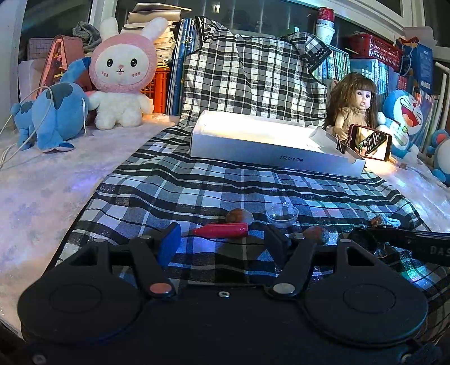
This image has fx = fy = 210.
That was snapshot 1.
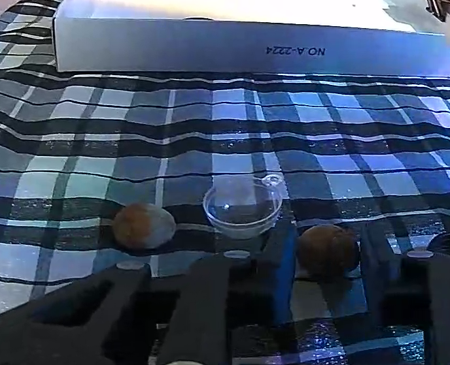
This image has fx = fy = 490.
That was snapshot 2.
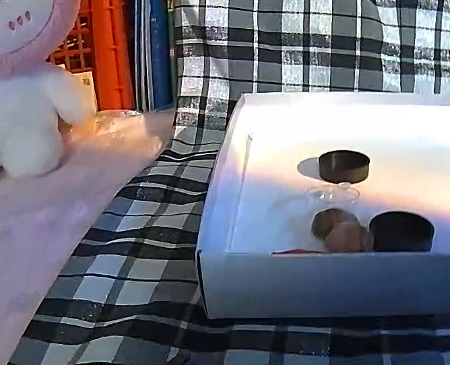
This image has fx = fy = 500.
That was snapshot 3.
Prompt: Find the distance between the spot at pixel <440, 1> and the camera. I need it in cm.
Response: 39 cm

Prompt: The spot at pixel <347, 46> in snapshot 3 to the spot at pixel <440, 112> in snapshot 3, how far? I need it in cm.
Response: 9 cm

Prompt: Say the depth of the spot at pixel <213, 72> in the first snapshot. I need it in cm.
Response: 49 cm

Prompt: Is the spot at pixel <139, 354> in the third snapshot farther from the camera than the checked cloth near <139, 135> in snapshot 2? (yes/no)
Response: no

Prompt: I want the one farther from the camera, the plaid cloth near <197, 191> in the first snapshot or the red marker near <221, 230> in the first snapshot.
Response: the plaid cloth

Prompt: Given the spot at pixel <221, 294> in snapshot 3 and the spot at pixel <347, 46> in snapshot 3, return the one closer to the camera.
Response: the spot at pixel <221, 294> in snapshot 3

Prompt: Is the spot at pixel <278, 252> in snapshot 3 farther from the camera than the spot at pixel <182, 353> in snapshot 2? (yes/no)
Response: yes

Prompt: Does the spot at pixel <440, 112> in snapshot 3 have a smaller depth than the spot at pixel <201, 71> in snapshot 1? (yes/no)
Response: yes

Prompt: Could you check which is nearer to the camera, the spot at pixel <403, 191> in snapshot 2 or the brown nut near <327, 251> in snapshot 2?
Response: the brown nut near <327, 251> in snapshot 2

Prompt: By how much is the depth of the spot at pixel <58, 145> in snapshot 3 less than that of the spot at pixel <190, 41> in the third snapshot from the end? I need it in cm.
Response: 8 cm

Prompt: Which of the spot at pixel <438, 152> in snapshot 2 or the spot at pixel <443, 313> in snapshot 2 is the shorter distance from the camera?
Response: the spot at pixel <443, 313> in snapshot 2

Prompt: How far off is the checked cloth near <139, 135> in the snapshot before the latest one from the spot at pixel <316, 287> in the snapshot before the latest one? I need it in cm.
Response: 12 cm

